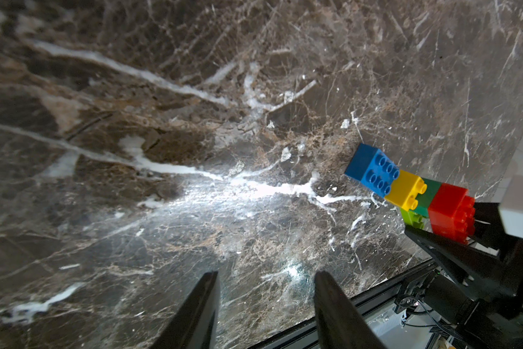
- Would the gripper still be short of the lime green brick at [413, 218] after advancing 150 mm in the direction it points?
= no
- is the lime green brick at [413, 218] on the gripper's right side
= yes
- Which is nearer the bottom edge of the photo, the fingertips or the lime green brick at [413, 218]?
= the fingertips
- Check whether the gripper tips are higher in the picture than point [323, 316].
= yes
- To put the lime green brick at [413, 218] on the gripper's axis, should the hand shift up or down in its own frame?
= down
